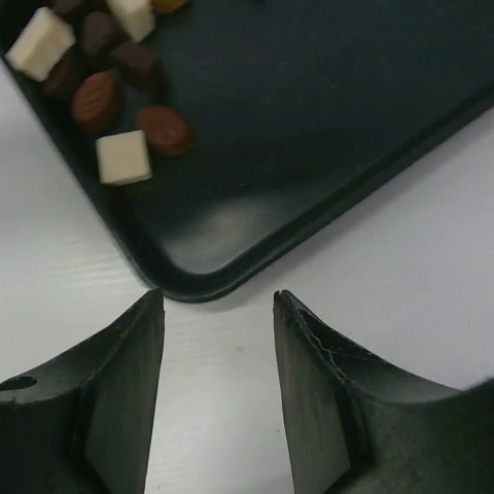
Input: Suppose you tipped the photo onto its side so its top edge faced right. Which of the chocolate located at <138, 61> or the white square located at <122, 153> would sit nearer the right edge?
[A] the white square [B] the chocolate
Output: B
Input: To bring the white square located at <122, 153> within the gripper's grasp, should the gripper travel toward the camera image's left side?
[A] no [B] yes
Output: B
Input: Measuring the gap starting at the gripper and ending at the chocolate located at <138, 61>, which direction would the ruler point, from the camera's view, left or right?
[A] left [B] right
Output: A
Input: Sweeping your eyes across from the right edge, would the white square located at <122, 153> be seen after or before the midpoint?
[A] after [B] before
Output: A
